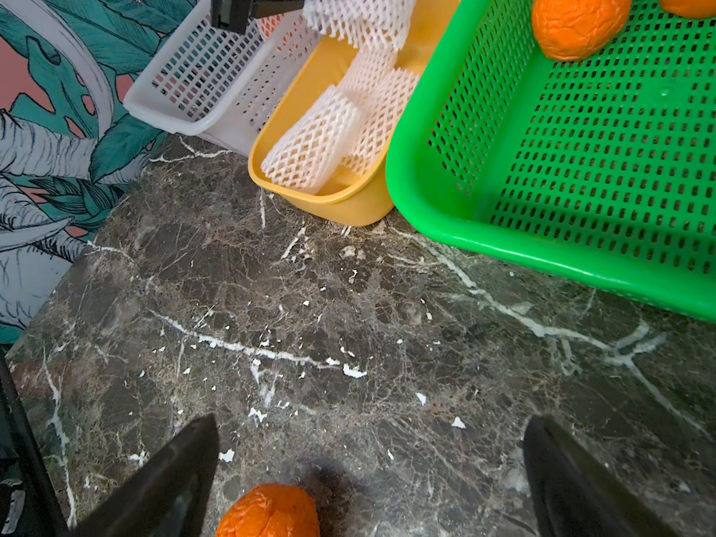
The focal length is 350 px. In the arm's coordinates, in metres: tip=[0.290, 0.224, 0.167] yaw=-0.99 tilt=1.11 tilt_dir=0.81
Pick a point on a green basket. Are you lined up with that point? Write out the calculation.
Green basket: at (659, 171)
Spot straight below the gripper: (476, 464)
Offset right in the picture ≈ 0.151 m
Offset up in the picture ≈ 0.158 m
Picture right, in the arm's axes = (cos(yaw), sin(yaw)) = (cos(-0.99), sin(-0.99)) = (0.549, -0.836)
Picture up, in the arm's axes = (-sin(yaw), cos(yaw)) = (0.836, 0.549)
Move = offset right · picture right + offset up · picture up = 0.151 · (0.549, -0.836) + 0.158 · (0.836, 0.549) = (0.215, -0.039) m
Target = tip + move = (0.290, 0.224) + (0.215, -0.039) = (0.505, 0.185) m
Length of the move = √(0.215² + (-0.039)²) = 0.219 m
Lined up (within 0.02 m)? 0.219 ≥ 0.02, so no
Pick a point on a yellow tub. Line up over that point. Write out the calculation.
Yellow tub: at (353, 199)
Spot straight below the gripper: (476, 464)
Offset right in the picture ≈ -0.059 m
Offset up in the picture ≈ 0.168 m
Picture right, in the arm's axes = (cos(yaw), sin(yaw)) = (cos(-0.99), sin(-0.99)) = (0.549, -0.836)
Picture up, in the arm's axes = (-sin(yaw), cos(yaw)) = (0.836, 0.549)
Move = offset right · picture right + offset up · picture up = -0.059 · (0.549, -0.836) + 0.168 · (0.836, 0.549) = (0.108, 0.142) m
Target = tip + move = (0.290, 0.224) + (0.108, 0.142) = (0.398, 0.366) m
Length of the move = √(0.108² + 0.142²) = 0.178 m
Lined up to begin with (within 0.02 m)? 0.178 ≥ 0.02, so no
